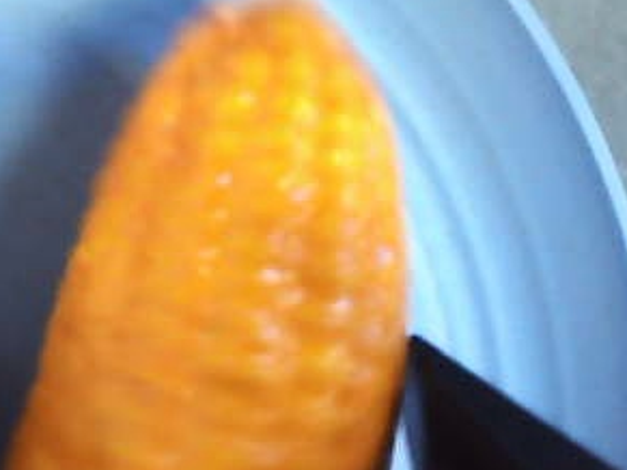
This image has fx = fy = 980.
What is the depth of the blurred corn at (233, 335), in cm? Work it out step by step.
Physical size ~ 4.1 cm
Opposite edges: (57, 305), (404, 364)
Size in pixels = sqrt((404 - 57)**2 + (364 - 305)**2) = 352 px
Depth = focal length * physical size / size in pixels = 980 * 4.1 / 352 = 11.4 cm
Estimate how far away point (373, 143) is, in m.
0.122
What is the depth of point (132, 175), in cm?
11.7
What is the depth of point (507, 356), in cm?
17.1
